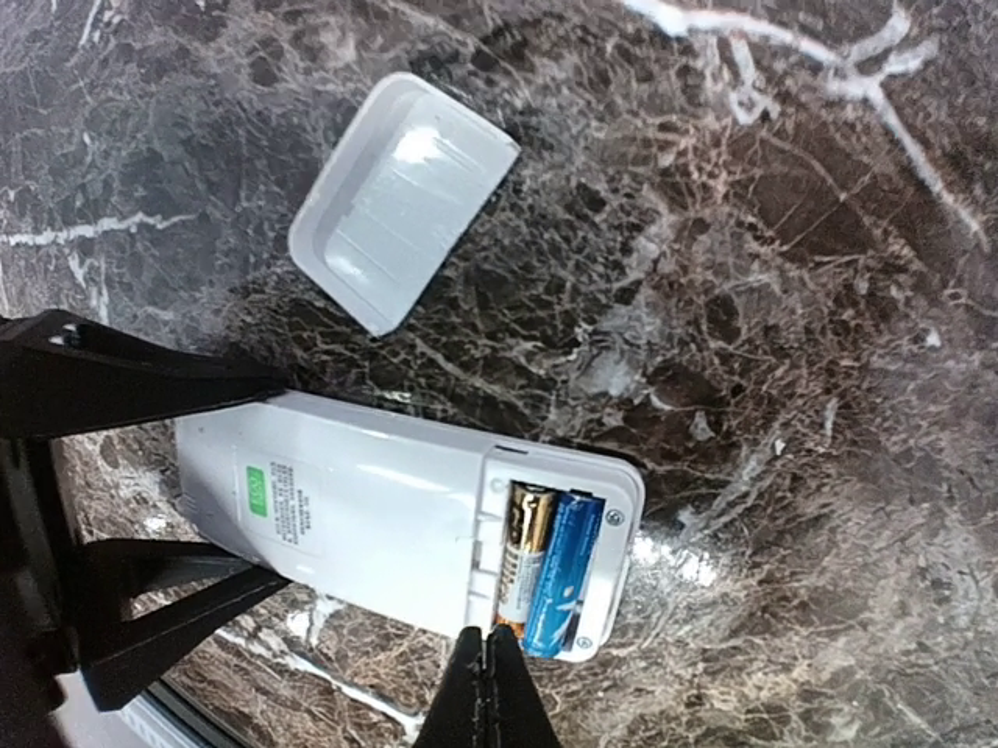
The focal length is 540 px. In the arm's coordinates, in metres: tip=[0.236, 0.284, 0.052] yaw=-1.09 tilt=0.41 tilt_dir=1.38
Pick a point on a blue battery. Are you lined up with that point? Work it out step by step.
Blue battery: at (580, 513)
Going straight down, the gripper lands at: (525, 572)
Offset right in the image ≈ 0.012 m
Offset up in the image ≈ 0.017 m
Image right, in the arm's axes = (cos(yaw), sin(yaw)) = (cos(-1.09), sin(-1.09)) = (0.462, -0.887)
Image up, in the arm's axes = (-sin(yaw), cos(yaw)) = (0.887, 0.462)
Move = offset right × image right + offset up × image up = 0.012 × (0.462, -0.887) + 0.017 × (0.887, 0.462) = (0.021, -0.003) m
Goal = tip + move = (0.236, 0.284) + (0.021, -0.003) = (0.257, 0.281) m
Length of the move = √(0.021² + (-0.003)²) = 0.021 m
Lined up (within 0.02 m)? 0.021 ≥ 0.02, so no
